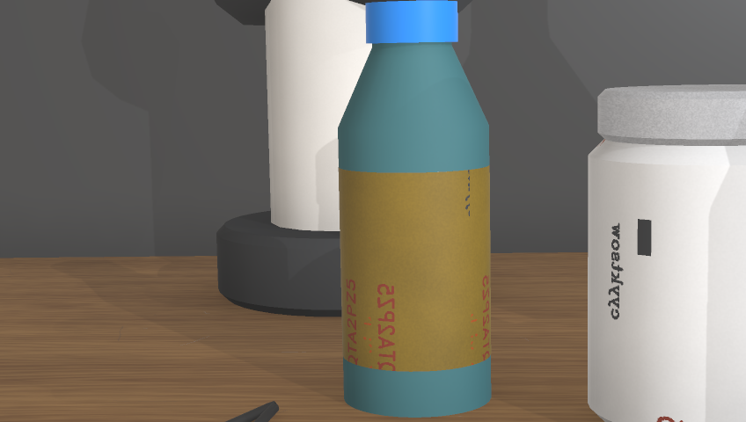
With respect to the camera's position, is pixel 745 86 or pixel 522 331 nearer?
pixel 745 86

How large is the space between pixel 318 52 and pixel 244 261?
0.328 ft

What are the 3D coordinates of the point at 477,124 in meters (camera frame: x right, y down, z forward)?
(0.033, -0.028, 0.403)

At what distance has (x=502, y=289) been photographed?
2.015 feet

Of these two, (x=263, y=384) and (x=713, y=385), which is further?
(x=263, y=384)

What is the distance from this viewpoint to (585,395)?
0.426 m

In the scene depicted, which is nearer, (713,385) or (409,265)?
(713,385)

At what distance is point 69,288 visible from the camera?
0.639 metres

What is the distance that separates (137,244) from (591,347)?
15.96 inches

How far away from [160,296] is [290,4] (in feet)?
0.510

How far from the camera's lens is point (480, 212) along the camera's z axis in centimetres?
40.7

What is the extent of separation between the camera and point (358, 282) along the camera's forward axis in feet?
1.334

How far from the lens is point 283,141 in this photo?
585 millimetres

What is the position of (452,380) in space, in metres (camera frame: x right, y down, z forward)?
(0.025, 0.054, 0.404)

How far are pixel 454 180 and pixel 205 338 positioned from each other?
0.169 metres

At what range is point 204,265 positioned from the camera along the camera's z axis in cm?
70.2

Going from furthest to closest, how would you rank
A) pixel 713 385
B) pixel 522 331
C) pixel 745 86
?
pixel 522 331
pixel 745 86
pixel 713 385

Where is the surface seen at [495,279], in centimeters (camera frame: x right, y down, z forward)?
(6.2, 3.5, 64.2)

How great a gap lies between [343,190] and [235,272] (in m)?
0.179

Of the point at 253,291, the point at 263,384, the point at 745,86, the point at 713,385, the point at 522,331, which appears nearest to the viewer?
the point at 713,385

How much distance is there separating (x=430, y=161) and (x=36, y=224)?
40.6 centimetres

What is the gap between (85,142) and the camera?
730mm

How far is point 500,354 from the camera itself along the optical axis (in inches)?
19.06
